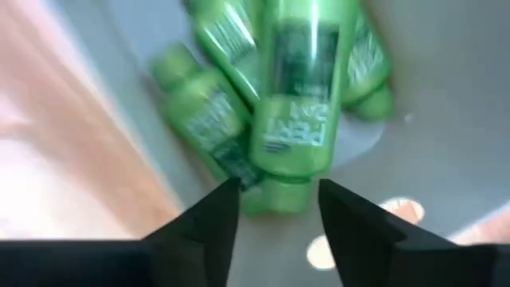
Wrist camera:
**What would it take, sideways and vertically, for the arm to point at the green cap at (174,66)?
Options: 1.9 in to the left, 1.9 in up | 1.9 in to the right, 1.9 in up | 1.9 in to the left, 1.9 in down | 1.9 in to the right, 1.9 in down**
1.9 in to the left, 1.9 in up

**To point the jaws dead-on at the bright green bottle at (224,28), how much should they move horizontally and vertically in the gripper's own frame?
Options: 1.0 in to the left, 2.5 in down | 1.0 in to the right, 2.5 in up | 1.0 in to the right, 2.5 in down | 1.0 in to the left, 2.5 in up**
1.0 in to the left, 2.5 in up

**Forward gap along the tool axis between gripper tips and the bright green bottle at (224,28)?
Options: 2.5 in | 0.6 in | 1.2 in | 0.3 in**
1.2 in

